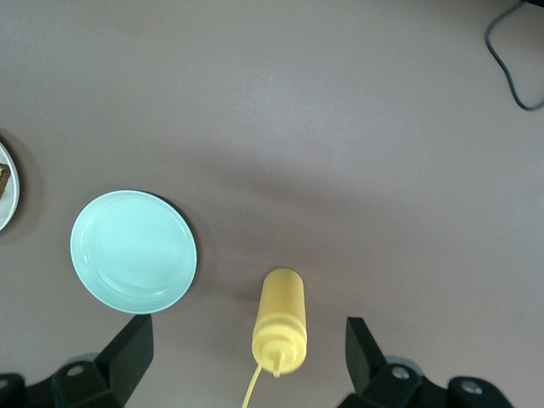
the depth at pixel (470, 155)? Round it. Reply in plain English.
It's about 19 inches away.
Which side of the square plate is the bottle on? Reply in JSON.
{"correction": "the plate is round, not square", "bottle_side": "right"}
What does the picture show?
A round plate and a yellow squeeze bottle sit on a grey surface between black gripper fingers, with part of another plate at the left edge and a dark cable at the top right.
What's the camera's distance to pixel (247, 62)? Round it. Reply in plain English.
Pixel (247, 62) sits about 18 inches away.
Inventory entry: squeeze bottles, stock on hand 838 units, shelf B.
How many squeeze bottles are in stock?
838 units
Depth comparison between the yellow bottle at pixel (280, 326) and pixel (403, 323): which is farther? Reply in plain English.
That's pixel (403, 323).
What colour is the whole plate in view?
The plate is a pale aqua blue.
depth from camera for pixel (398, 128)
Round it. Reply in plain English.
19 inches or so.
